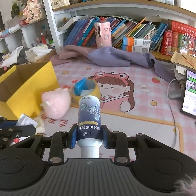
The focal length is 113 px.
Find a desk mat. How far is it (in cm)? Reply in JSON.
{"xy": [145, 114], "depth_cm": 28.7}
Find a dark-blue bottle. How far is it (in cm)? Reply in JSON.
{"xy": [89, 119], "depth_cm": 13.1}
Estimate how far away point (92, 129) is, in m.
0.123
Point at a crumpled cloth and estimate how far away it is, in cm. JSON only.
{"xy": [107, 57], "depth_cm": 47.6}
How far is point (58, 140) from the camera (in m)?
0.079
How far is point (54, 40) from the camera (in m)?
0.616
